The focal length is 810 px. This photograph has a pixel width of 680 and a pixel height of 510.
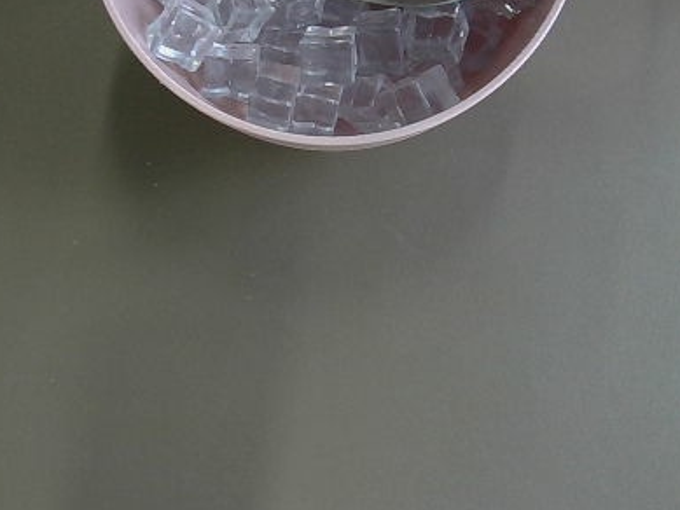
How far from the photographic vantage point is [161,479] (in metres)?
0.385

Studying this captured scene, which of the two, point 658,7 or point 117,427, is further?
point 658,7

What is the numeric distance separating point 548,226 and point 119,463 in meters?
0.238

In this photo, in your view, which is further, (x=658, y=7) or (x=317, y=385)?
(x=658, y=7)

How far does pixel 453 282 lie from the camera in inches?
15.67

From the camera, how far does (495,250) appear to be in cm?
40.0

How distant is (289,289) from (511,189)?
121mm

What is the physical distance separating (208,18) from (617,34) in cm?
20.9

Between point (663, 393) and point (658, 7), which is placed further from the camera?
point (658, 7)

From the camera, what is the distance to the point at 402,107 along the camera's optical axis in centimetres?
34.3

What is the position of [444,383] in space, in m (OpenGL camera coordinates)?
(0.050, -0.062, -0.392)

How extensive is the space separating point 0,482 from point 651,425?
0.312 m

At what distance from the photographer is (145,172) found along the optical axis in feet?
1.327

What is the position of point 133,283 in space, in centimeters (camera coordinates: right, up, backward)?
(-10.2, -1.4, -39.7)

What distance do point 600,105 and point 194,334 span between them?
0.232m

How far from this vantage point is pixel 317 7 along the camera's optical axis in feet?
1.159

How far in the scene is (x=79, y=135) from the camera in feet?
1.334

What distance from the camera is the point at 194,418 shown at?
0.389 meters

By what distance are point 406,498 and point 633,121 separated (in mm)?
217

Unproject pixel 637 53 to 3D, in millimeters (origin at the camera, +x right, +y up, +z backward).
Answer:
(150, 102, -413)

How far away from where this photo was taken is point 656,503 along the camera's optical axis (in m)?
0.385
